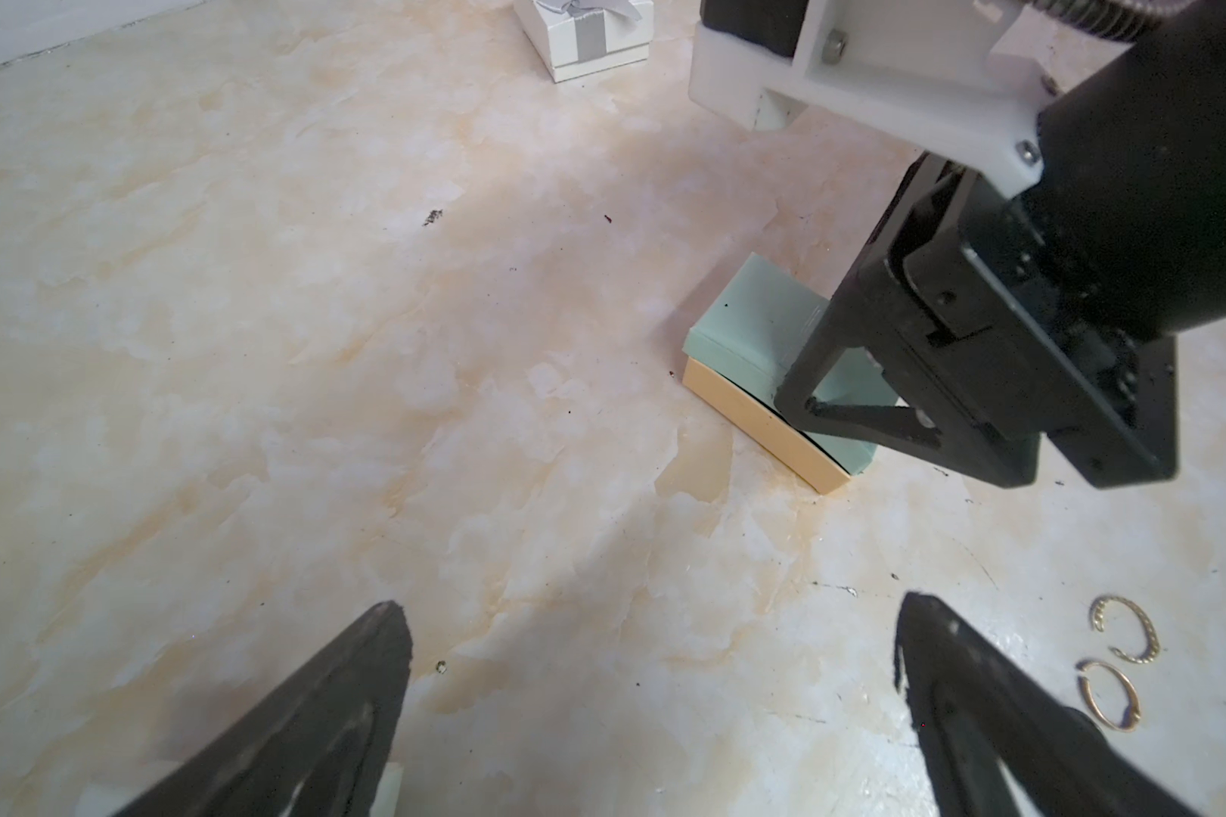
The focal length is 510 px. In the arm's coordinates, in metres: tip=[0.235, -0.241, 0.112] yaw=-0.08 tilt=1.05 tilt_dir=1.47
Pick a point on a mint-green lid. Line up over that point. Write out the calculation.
Mint-green lid: pixel (760, 322)
Going straight down, the gripper lands at: (640, 663)
Gap right in the picture ≈ 0.047 m
Gap up in the picture ≈ 0.107 m
Picture right, in the arm's axes = (cos(yaw), sin(yaw)) = (cos(-0.08), sin(-0.08)) = (0.997, -0.080)
Picture up, in the arm's axes = (-sin(yaw), cos(yaw)) = (0.080, 0.997)
Move = gap right · picture right + gap up · picture up = 0.047 · (0.997, -0.080) + 0.107 · (0.080, 0.997) = (0.055, 0.103) m
Goal = tip + move = (0.235, -0.241) + (0.055, 0.103) = (0.290, -0.138) m
Distance to move = √(0.055² + 0.103²) = 0.117 m
Lined up before moving (within 0.02 m)? 0.117 ≥ 0.02, so no
